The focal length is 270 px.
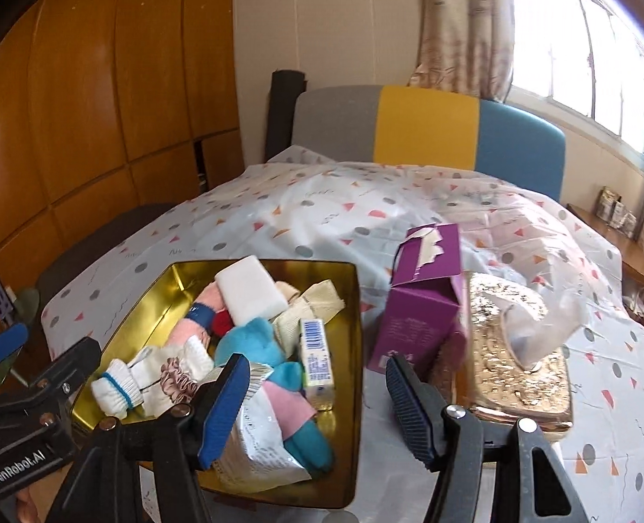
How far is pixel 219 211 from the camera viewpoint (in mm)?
621

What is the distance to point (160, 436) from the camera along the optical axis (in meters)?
0.052

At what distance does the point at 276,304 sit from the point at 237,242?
0.285 m

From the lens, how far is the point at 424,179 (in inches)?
33.28

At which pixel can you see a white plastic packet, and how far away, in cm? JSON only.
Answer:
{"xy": [263, 447], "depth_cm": 13.7}

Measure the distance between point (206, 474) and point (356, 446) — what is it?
13.9cm

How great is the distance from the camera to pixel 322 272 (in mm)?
355

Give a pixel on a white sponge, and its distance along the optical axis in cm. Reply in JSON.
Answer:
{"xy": [251, 289], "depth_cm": 27.8}

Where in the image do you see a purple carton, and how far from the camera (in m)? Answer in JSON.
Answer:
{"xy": [423, 296], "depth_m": 0.195}

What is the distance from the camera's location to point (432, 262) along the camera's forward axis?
0.663ft

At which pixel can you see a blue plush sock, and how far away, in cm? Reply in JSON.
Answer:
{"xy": [254, 343], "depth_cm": 21.5}

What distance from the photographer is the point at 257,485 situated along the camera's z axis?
13.6 cm

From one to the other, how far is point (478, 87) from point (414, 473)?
4.099 feet

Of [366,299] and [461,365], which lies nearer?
[461,365]

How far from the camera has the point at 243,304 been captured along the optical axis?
26.0 centimetres

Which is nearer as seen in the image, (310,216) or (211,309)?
(211,309)

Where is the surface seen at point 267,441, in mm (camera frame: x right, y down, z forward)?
(-35, 117, 142)

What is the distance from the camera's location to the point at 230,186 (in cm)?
89.7

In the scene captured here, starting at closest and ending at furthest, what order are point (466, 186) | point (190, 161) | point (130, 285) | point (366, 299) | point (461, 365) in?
point (461, 365)
point (366, 299)
point (130, 285)
point (466, 186)
point (190, 161)

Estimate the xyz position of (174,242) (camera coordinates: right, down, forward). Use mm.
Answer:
(-327, -48, 529)

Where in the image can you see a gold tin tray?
[349,287]

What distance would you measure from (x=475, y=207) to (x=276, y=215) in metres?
0.535

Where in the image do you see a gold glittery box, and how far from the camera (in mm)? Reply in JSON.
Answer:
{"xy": [498, 373], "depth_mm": 146}
